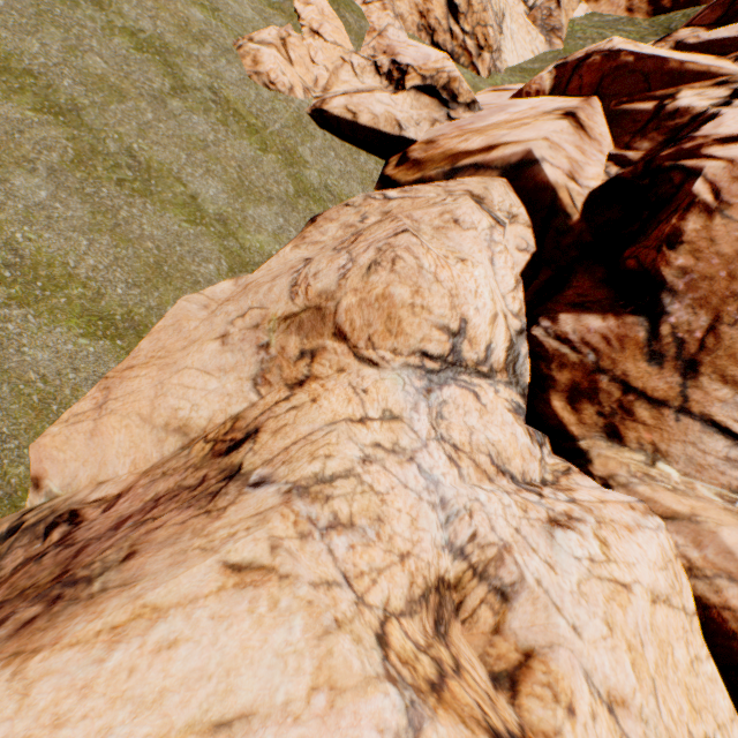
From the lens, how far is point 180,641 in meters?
2.21

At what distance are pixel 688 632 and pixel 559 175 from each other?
8.60m

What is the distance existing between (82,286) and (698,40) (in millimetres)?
17345

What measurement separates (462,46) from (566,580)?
20.0 meters

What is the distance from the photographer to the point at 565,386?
648 cm

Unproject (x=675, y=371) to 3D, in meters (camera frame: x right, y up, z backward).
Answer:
(4.99, -0.05, -6.01)

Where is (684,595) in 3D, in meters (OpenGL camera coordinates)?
(4.05, -2.91, -4.73)

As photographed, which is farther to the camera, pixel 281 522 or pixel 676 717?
pixel 676 717

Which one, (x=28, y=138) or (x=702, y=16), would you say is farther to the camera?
(x=702, y=16)

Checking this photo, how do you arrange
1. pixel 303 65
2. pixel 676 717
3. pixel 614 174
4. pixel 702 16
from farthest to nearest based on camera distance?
pixel 702 16 → pixel 303 65 → pixel 614 174 → pixel 676 717

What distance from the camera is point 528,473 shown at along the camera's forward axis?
573 centimetres

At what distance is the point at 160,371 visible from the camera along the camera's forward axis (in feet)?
20.7

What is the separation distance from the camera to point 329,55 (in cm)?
1170

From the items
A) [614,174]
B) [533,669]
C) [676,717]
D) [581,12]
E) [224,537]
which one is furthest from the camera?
[581,12]

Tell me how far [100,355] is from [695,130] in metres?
12.2

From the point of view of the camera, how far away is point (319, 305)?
5906mm

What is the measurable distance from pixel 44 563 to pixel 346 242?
6131 mm

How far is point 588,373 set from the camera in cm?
633

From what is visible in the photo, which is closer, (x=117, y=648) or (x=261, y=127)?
(x=117, y=648)

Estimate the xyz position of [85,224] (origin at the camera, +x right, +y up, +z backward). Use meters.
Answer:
(-5.33, 2.72, -6.95)

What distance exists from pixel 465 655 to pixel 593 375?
4.89 meters

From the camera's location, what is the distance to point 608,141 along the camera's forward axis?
1011cm

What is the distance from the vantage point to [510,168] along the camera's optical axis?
894cm
